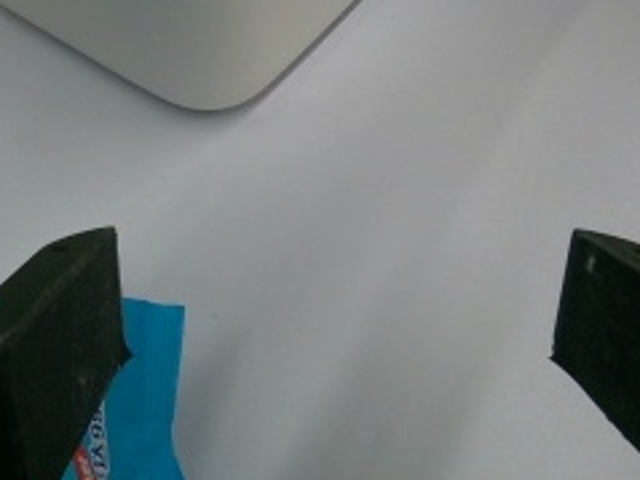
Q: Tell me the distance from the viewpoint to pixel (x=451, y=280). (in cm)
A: 21.4
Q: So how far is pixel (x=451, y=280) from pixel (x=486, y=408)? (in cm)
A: 4.6
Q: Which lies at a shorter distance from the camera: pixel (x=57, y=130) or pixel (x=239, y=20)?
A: pixel (x=239, y=20)
